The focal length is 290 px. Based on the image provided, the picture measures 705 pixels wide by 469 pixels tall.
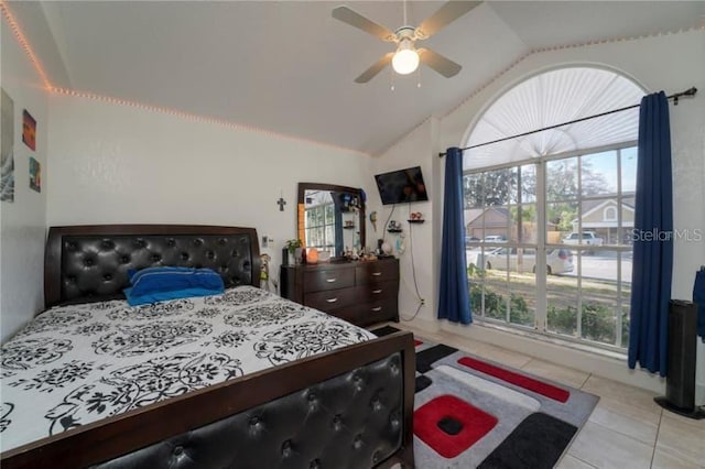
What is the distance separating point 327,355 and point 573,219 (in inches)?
116

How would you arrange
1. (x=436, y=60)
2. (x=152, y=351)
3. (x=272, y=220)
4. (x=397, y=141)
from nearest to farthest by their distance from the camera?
(x=152, y=351) < (x=436, y=60) < (x=272, y=220) < (x=397, y=141)

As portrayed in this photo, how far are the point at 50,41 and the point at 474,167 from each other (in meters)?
3.93

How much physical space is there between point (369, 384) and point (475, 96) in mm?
3521

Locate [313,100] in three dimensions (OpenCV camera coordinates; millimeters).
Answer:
(-416, -1425, 3043)

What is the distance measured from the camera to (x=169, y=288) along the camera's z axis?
2311 millimetres

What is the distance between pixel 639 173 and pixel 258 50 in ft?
10.7

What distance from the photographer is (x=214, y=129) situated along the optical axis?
10.1 feet

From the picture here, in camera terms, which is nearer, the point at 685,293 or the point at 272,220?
the point at 685,293

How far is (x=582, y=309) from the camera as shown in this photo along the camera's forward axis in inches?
113

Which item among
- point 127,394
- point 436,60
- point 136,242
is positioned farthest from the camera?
point 136,242

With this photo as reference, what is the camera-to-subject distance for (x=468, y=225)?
3.71 metres

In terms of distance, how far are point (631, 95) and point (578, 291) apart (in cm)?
184

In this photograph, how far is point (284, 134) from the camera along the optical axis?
3.53 metres

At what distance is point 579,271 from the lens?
113 inches

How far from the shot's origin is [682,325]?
2080 millimetres

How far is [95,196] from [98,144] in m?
0.46

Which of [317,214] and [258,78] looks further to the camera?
[317,214]

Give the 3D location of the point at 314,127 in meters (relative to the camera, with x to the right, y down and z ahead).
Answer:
(-0.46, -1.31, 3.48)

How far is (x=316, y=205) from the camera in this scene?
3822 millimetres

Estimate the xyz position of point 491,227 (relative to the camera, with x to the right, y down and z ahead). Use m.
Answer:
(1.70, -0.09, 3.49)

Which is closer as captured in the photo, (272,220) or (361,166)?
(272,220)

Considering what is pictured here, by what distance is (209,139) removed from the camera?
3.04 metres
